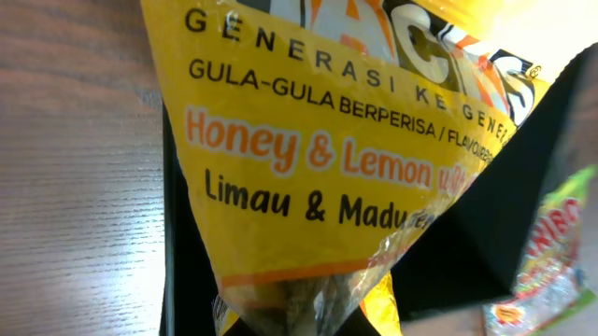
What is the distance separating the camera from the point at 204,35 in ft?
0.229

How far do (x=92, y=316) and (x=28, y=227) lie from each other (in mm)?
65

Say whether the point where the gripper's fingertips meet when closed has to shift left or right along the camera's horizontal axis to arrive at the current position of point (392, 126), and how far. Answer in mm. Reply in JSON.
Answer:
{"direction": "right", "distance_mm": 25}

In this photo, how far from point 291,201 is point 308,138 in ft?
0.051

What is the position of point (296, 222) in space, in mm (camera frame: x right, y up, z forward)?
(-1, -13, 72)

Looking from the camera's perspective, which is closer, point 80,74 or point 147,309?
point 80,74

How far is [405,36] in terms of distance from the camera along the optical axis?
0.085 meters

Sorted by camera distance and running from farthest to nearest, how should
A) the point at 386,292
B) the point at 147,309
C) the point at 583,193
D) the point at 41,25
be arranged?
the point at 583,193 > the point at 147,309 > the point at 41,25 > the point at 386,292

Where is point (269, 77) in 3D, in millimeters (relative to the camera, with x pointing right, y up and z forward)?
(-7, 21, 71)

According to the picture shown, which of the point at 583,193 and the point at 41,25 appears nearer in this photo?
the point at 41,25

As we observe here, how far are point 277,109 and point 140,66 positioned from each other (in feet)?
0.380

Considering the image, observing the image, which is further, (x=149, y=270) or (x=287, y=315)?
(x=149, y=270)

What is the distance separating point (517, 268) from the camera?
6.98 inches

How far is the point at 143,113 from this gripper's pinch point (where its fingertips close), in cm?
12.0

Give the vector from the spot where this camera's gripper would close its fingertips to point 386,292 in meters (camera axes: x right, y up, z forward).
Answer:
(0.030, -0.009, 0.008)

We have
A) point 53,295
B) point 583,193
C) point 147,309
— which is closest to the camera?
point 53,295

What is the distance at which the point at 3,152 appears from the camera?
14.2 centimetres

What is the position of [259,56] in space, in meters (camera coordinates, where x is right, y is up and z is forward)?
(-0.010, 0.026, 0.071)

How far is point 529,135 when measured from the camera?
17.0cm

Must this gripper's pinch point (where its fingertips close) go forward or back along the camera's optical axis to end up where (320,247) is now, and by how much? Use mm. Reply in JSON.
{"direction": "back", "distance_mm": 23}

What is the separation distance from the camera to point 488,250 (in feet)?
0.636

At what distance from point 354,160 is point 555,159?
5.94 inches

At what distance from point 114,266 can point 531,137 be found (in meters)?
0.249

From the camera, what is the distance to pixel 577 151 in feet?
0.961

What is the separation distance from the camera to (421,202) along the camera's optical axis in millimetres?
81

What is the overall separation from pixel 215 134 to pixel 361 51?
43 millimetres

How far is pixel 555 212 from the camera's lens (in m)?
0.275
